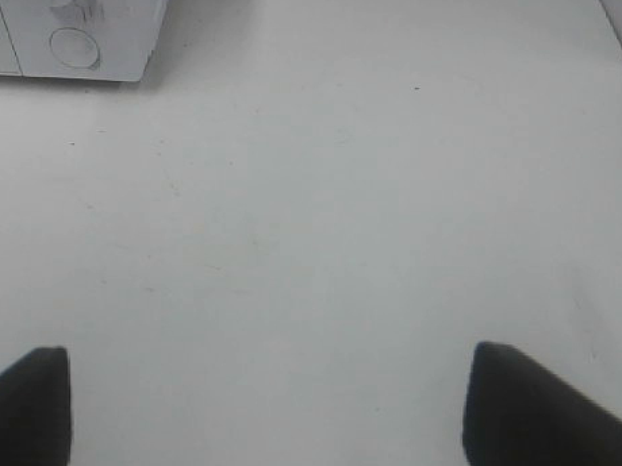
Operator: What distance is point column 507, row 331 from the camera at, in cm? No need to be exact. Return JSON.
Robot: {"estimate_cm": 42}
Operator: Do you think point column 300, row 243 or point column 338, row 64 is closer to the camera? Return JSON.
Robot: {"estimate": "point column 300, row 243"}
Operator: In three-dimensional space, how far apart are point column 338, row 64 and the round button at pixel column 75, row 47, in cm? No need to be exact. Return JSON.
Robot: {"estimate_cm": 21}
Operator: How far does point column 551, row 195 lie from the point of view of this shot, in cm? No need to be exact. Return JSON.
Robot: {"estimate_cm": 49}
Operator: Give the depth of the round button at pixel column 75, row 47 relative to the camera. Measure in cm. No need to be exact. Return JSON.
Robot: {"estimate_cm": 49}
